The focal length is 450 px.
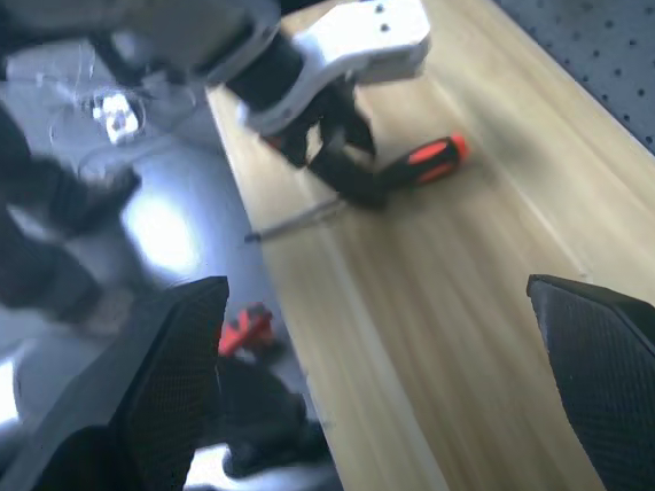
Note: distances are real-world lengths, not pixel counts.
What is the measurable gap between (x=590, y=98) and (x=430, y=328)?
23.7 cm

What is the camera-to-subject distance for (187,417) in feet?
0.255

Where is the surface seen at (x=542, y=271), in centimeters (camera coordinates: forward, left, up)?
(29.5, -14.1, -1.7)

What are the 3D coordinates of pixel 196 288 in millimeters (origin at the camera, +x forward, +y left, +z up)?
(89, 26, -8)

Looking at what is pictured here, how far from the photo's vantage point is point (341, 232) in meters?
0.331

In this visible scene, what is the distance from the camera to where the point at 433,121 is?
1.221 ft

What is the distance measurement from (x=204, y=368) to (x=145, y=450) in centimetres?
2.3

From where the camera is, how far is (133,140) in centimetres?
132.6

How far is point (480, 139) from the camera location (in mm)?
356

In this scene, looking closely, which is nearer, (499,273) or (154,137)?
(499,273)

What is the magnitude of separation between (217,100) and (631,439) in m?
0.416

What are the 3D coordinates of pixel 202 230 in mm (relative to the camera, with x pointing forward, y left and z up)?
(1148, 315, 39)

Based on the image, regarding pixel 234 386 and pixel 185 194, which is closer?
pixel 234 386

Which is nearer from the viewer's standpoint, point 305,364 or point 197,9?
point 197,9

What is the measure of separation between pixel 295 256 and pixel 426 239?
9.3cm

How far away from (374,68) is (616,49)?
197 mm

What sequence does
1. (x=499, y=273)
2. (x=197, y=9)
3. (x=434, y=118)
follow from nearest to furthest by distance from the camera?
1. (x=197, y=9)
2. (x=499, y=273)
3. (x=434, y=118)

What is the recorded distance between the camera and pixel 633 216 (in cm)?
30.5

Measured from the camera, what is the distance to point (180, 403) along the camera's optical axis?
0.076m

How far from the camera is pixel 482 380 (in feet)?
0.879

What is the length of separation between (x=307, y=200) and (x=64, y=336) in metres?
0.191

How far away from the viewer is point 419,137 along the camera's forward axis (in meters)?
0.365

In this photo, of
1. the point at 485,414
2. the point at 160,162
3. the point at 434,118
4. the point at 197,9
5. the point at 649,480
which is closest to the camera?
the point at 649,480
